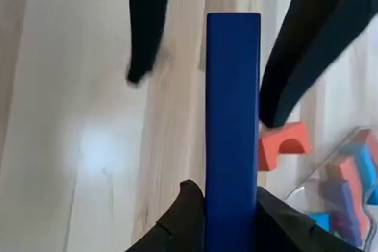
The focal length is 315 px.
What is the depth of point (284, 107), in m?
0.09
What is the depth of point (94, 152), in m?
0.21
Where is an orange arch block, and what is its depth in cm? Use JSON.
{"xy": [283, 145], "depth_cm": 29.1}
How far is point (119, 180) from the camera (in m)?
0.22
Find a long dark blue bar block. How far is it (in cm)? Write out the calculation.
Position in the image: (232, 143)
Endpoints: (206, 147), (257, 147)
Size in the image = 257 - 206 = 51 px
True size ~ 1.4 cm
Depth = focal length * true size / size in the image = 315 * 1.4 / 51 = 8.6 cm
